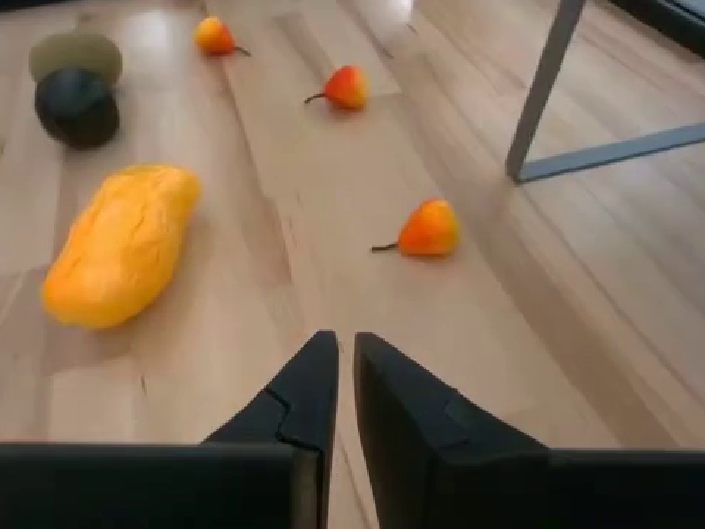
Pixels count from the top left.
<question>Give the depth of the point at (152, 66) relative to the camera. In centimeters, please. Number only.</question>
<answer>42.6</answer>
<question>Give the depth of the point at (360, 284) relative to the camera. In centimeters, please. Number only.</question>
<answer>27.2</answer>
<question>Give the depth of the point at (68, 24) relative to the camera. In centimeters, please. Number only.</question>
<answer>48.3</answer>
<question>Give the depth of the point at (533, 257) relative to the camera. In centimeters, please. Number only.</question>
<answer>28.6</answer>
<question>Give the depth of the point at (37, 109) relative to the camera. In centimeters, please. Number only.</question>
<answer>32.2</answer>
<question>Give the depth of the point at (591, 243) relative to the camera. In centimeters, please. Number only.</question>
<answer>29.4</answer>
<question>Give me the depth of the point at (96, 425). In centimeters, please. Number only.</question>
<answer>21.6</answer>
<question>How far is the point at (152, 66) from the point at (68, 24) in centimeters? Number only.</question>
<answer>15.1</answer>
